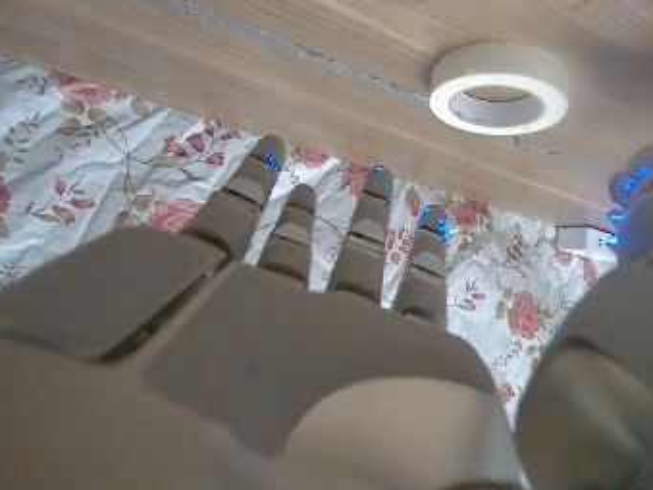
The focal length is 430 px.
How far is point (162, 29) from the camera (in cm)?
36.7
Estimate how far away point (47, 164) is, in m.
0.485
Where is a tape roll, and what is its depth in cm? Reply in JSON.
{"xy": [501, 64], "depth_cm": 31.1}
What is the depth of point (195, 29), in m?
0.360
